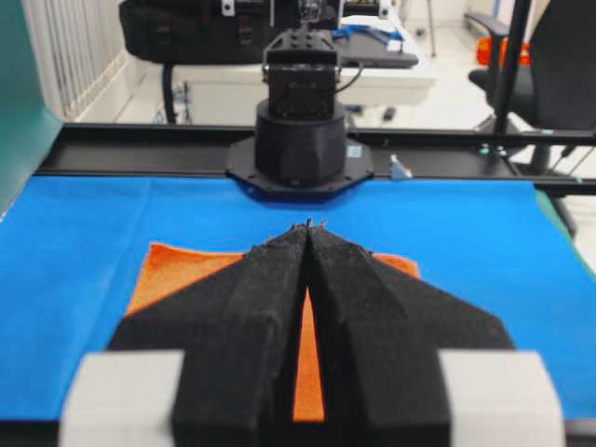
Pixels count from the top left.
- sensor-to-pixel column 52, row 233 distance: 717 mm
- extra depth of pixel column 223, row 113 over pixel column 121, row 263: 745 mm
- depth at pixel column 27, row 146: 880 mm
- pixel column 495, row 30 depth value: 1899 mm
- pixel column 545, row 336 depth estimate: 560 mm
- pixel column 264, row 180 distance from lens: 823 mm
